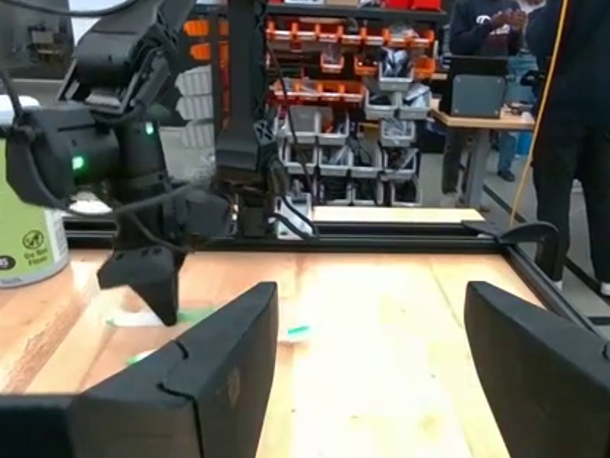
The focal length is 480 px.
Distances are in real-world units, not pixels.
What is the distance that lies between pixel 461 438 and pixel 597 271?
7.281 ft

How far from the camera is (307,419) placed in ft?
1.304

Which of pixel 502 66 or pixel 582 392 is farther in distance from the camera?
pixel 502 66

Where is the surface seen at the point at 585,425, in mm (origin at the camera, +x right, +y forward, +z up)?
(39, 63, -27)

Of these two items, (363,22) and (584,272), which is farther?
(584,272)

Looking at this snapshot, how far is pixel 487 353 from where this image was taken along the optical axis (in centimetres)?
9.2

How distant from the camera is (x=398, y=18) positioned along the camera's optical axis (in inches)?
80.24

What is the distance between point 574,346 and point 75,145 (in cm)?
37.9

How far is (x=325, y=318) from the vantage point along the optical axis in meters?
0.534

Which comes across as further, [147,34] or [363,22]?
[363,22]

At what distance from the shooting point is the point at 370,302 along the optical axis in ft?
1.858

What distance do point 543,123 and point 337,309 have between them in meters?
1.834

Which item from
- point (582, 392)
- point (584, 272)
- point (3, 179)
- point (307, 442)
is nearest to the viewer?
point (582, 392)

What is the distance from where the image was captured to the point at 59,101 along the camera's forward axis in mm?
392

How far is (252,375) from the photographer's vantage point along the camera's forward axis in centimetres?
8.3

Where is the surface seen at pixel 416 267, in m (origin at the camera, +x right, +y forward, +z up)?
(0.153, 0.645, -0.052)

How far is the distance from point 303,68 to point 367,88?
31.6 centimetres

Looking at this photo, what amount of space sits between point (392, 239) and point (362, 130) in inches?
64.78

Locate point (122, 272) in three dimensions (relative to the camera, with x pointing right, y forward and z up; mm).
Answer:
(-146, 384, -35)

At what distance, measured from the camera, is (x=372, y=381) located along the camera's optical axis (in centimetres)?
44.0

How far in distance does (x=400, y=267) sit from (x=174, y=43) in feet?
1.302

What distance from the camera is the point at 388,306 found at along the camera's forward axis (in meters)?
0.556

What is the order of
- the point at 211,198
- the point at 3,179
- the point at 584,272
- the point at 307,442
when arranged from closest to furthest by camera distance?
the point at 307,442 < the point at 211,198 < the point at 3,179 < the point at 584,272
